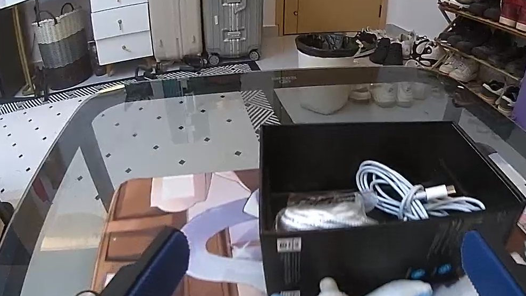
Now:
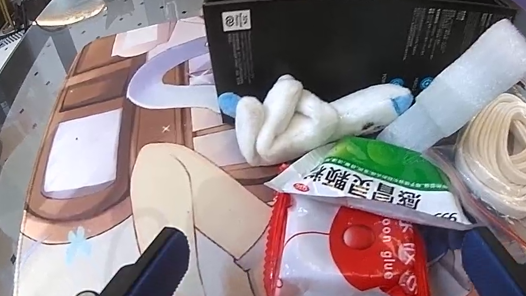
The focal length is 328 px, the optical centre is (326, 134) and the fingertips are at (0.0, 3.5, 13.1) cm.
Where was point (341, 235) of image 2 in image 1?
out of view
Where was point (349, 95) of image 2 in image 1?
[379, 289]
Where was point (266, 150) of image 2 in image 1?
out of view
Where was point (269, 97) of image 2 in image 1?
out of view
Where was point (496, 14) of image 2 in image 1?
[511, 210]
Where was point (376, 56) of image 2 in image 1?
[404, 257]
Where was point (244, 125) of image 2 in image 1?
out of view
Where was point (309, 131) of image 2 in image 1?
out of view
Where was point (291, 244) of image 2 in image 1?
out of view
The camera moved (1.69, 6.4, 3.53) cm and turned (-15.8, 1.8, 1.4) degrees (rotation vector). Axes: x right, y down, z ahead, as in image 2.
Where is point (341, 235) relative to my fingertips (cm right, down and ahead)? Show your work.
Match in image 1: out of view, so can't triangulate
Estimated depth ≈ 12.2 cm
Right of the camera = (x - centre x) * depth / focal length = (341 - 326) * 12.2 / 328 = 0.6 cm
Down from the camera = (y - centre y) * depth / focal length = (235 - 134) * 12.2 / 328 = 3.8 cm
From the fingertips = (right, down, depth) - fingertips = (0.6, 3.8, 12.2) - (0.0, 3.5, 13.1) = (0.6, 0.3, -0.9) cm
Is that point where the fingertips would close? yes
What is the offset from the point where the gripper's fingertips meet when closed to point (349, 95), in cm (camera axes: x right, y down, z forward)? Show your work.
Match in image 1: (379, 289)
Lens distortion: too large to triangulate
Estimated depth ≈ 17.2 cm
Right of the camera = (x - centre x) * depth / focal length = (349 - 326) * 17.2 / 328 = 1.2 cm
Down from the camera = (y - centre y) * depth / focal length = (95 - 134) * 17.2 / 328 = -2.0 cm
From the fingertips = (right, down, depth) - fingertips = (1.2, -2.0, 17.2) - (0.0, 3.5, 13.1) = (1.2, -5.5, 4.1) cm
Is that point where the fingertips would close? no
